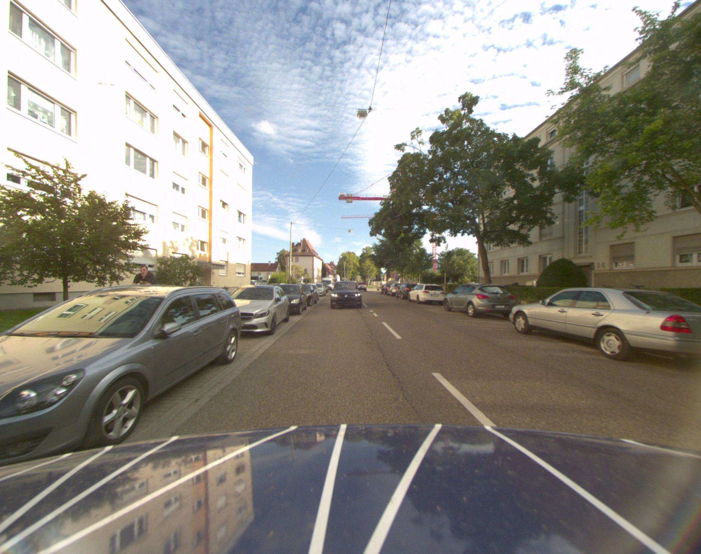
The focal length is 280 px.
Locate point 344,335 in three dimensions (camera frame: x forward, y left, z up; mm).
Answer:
(9064, 205, -1910)

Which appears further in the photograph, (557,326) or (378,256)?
(378,256)

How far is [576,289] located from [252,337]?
725 inches

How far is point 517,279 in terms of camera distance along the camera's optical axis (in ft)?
97.9

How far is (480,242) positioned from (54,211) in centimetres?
2200

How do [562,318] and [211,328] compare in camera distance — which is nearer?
[211,328]

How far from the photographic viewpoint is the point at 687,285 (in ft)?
50.2

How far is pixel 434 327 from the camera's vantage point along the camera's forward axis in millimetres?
10340

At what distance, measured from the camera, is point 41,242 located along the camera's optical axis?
23.4 ft

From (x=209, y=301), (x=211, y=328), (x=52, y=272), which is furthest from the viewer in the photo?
(x=52, y=272)

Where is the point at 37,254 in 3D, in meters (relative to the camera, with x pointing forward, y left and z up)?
(7.47, 8.58, 0.61)

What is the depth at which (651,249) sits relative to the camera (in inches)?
675

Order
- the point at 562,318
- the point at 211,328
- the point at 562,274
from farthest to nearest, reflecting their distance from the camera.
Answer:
the point at 562,274
the point at 562,318
the point at 211,328

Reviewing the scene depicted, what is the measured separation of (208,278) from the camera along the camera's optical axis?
23638 mm

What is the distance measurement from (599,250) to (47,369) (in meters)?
27.5

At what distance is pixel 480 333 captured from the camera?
9.58 metres

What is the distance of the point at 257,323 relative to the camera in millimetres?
7733

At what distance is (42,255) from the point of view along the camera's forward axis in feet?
26.2

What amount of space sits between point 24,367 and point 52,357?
0.97 feet

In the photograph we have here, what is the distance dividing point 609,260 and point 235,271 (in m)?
30.7

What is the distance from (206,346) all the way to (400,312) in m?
12.6

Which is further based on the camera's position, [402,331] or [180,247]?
[180,247]

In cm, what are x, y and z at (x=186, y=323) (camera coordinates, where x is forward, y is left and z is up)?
(397, 238, -67)
